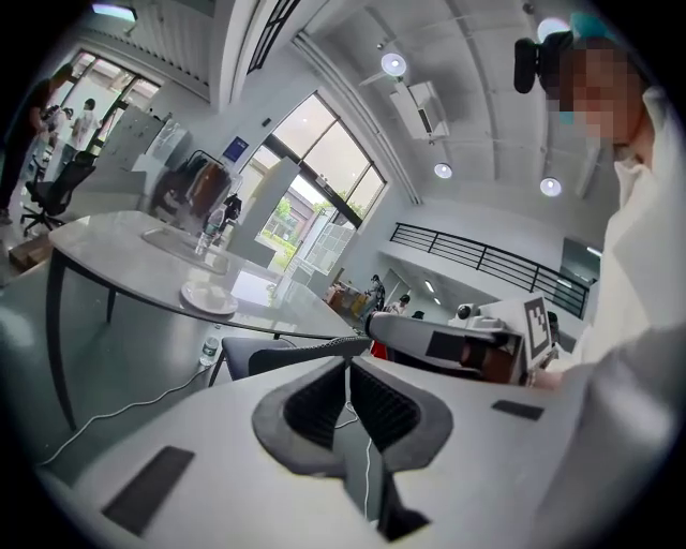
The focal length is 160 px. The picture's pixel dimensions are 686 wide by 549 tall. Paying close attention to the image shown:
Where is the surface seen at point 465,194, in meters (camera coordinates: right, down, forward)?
(4.019, -2.668, 4.325)

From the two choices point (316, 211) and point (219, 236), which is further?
point (316, 211)

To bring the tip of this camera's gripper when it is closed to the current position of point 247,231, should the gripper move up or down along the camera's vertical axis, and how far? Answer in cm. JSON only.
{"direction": "up", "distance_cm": 59.7}

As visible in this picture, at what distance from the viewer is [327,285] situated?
3.430 m

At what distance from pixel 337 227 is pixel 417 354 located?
3800mm

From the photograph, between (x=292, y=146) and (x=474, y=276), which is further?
(x=474, y=276)

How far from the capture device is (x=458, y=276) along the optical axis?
374.8 cm

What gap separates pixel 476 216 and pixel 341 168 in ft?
13.943

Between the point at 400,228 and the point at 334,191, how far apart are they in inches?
109.24

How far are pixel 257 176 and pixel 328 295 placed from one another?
129.84 inches

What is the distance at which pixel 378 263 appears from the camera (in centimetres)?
579.9

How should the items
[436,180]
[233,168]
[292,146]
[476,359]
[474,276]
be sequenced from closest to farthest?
[476,359]
[233,168]
[292,146]
[474,276]
[436,180]

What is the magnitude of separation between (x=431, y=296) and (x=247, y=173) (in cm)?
755.1

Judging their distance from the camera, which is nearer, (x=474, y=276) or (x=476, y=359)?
(x=476, y=359)

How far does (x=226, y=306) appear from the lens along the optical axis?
14.10 inches

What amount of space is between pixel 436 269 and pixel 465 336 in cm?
473.4

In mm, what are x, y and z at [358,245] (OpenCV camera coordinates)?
(411, -910, 4926)

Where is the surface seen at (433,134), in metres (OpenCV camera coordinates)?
(2.269, -3.601, 3.055)

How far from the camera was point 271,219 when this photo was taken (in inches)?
143.26

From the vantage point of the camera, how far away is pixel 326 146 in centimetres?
348.8

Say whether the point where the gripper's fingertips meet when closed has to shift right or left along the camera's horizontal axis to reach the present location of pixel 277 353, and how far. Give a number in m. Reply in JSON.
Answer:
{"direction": "left", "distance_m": 0.182}

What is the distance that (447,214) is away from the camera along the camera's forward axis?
179.90 inches

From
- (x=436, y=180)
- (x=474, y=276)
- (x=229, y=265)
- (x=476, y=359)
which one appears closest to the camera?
(x=476, y=359)

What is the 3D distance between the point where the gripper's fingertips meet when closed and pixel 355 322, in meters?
4.632

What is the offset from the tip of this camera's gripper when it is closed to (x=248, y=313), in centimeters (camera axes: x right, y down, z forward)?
(-28.4, 5.9, 30.3)

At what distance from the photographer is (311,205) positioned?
4.155 metres

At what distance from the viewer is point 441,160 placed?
418.5 cm
